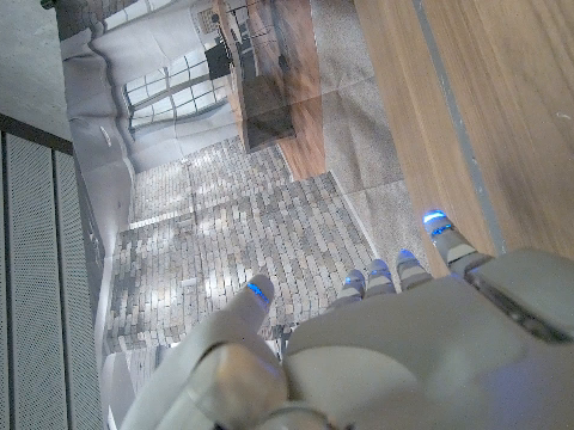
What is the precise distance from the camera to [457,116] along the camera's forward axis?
0.230 m

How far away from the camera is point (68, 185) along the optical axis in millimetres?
1495

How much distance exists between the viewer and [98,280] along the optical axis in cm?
71.4

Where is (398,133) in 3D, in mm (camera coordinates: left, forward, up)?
(-194, 452, 129)

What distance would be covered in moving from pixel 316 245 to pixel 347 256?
0.068 metres

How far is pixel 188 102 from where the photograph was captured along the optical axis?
694 millimetres

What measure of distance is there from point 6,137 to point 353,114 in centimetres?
159.2

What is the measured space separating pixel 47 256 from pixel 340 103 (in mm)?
1501

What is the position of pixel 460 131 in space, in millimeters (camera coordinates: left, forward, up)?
(-156, 230, 68)

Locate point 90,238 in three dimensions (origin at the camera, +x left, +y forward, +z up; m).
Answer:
(0.519, 0.738, -0.059)

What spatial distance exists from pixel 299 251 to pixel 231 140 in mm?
285

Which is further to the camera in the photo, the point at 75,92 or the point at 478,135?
the point at 75,92

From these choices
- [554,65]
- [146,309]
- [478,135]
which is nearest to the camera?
[554,65]

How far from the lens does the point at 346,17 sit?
58.3 centimetres

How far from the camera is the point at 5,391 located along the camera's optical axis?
3.485ft

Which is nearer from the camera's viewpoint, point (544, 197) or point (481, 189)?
point (544, 197)

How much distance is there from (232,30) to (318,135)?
1.074ft

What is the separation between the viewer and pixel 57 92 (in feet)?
4.029

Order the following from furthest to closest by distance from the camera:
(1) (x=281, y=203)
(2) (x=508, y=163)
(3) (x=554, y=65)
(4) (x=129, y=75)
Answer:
(4) (x=129, y=75)
(1) (x=281, y=203)
(2) (x=508, y=163)
(3) (x=554, y=65)

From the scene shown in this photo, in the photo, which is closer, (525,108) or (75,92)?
(525,108)

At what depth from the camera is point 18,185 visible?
1.298 metres

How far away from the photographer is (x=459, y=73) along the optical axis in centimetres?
21.1

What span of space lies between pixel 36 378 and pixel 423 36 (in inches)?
66.09
